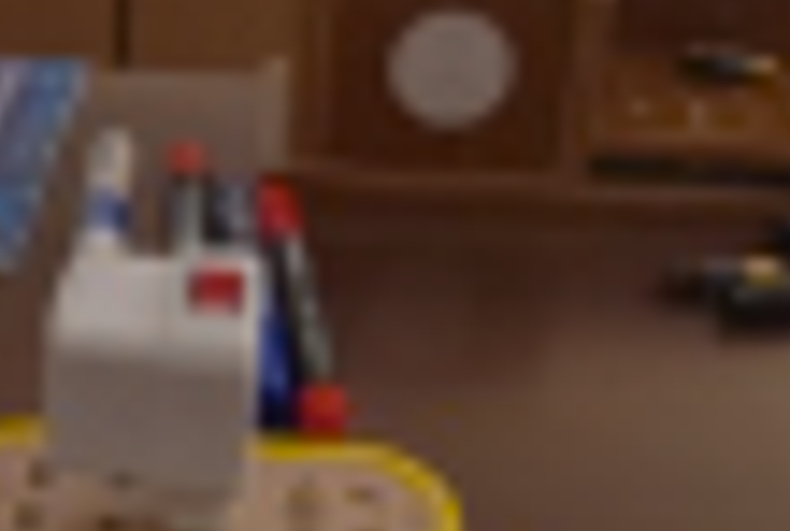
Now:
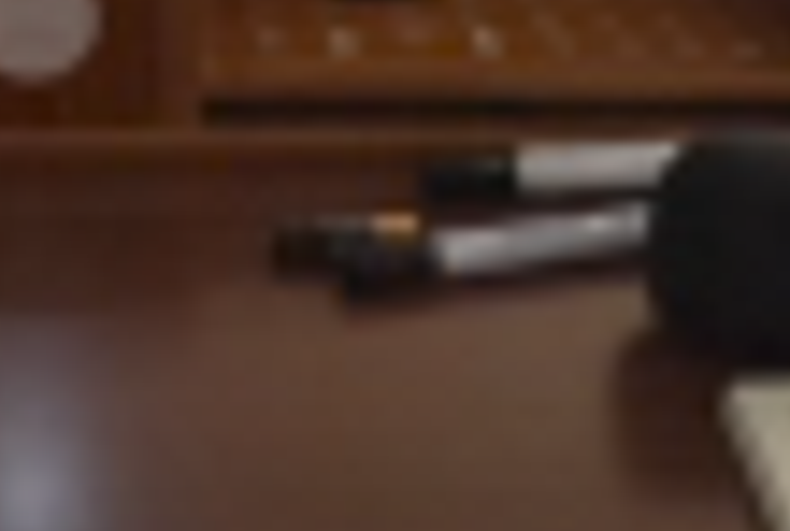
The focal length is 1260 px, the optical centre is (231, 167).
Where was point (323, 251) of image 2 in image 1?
[704, 287]
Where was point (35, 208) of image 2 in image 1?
[446, 237]
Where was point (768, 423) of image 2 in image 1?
out of view
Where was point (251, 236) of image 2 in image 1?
[636, 273]
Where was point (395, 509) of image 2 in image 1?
out of view
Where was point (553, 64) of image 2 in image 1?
out of view
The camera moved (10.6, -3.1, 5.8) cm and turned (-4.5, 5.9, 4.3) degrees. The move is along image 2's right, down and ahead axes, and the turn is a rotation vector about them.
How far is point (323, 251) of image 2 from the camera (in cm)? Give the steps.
Same point in image 1: (704, 287)
Lens distortion: too large to triangulate
Estimated depth ≈ 42.3 cm
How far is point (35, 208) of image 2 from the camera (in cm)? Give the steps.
Same point in image 1: (446, 237)
Lens distortion: small
With the camera's turn undone = (446, 237) rotated by (4.5, -5.9, -4.3) degrees = (315, 126)
Parallax in x = 315 - 35 = 280 px
Pixels from centre = 315 - 231 = 84 px
Depth = (focal length * move right - pixels from centre * move ahead) / parallax = (1260 * 10.6 - 84 * 5.8) / 280 = (13356 - 487.2) / 280 = 12868.8 / 280 = 46.0 cm
